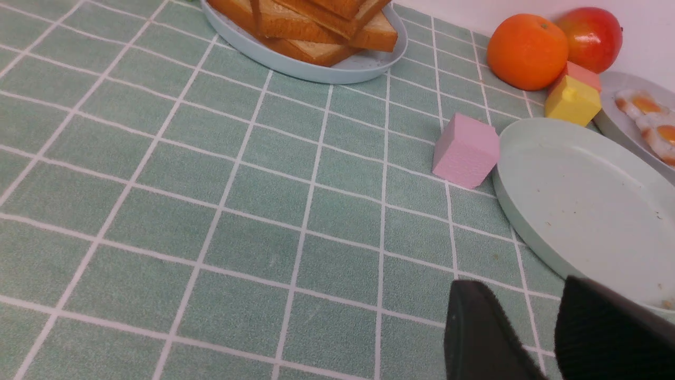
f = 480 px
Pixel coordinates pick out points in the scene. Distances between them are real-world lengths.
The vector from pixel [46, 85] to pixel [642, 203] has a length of 466 mm.
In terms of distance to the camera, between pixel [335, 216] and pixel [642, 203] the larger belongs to pixel [642, 203].
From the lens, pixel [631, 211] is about 406 mm away.
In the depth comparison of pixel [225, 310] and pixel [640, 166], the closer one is pixel [225, 310].
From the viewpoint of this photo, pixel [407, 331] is 255 mm away.
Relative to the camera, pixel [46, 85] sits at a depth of 293 mm.
